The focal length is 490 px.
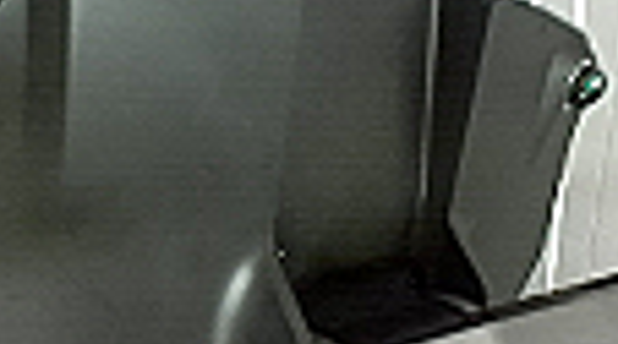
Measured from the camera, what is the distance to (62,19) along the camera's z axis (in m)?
0.177

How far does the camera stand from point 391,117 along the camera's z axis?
15.88 inches

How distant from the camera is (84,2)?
0.181 metres

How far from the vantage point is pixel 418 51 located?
0.410 meters

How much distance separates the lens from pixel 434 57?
1.395 ft

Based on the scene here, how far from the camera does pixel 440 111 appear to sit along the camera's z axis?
43.1cm

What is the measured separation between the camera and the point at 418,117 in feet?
1.396

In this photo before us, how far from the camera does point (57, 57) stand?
0.179 meters
